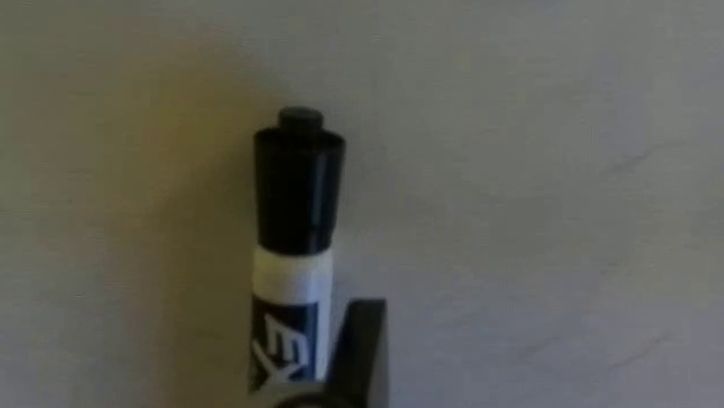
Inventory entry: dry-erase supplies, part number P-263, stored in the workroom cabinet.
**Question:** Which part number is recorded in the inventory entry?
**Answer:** P-263

**Question:** Give me the range from the camera to pixel <479, 365>. Say it as you would aloud.
**Answer:** Twenty centimetres.

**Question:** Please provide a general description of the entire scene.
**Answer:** A black and white marker with its cap on appears near the centre of the view, against a plain greyish surface. A dark, angular object, possibly part of the gripper, projects from the bottom edge beside it. The image is dim and somewhat blurry, with a soft brownish shadow to the left.

**Question:** between pixel <409, 406> and the marker at <293, 253> which is further from camera
**Answer:** Pixel <409, 406>.

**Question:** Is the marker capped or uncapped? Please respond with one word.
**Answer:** Capped

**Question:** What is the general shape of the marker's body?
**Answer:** Roughly cylindrical

**Question:** what is distance of pixel <695, 268> to the camera
Say it as you would aloud.
**Answer:** Nineteen centimetres.

**Question:** What distance separates pixel <643, 398> from the camera? Say it as you would aloud.
**Answer:** Twenty centimetres.

